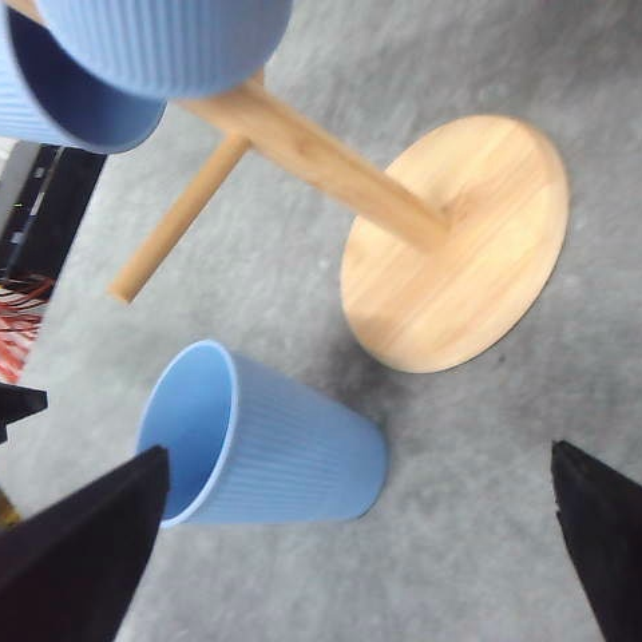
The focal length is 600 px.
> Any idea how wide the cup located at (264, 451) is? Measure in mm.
That'd be about 71 mm.
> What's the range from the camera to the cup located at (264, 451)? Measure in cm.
Its depth is about 25.9 cm.
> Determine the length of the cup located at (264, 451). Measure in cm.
Roughly 12.0 cm at its longest.
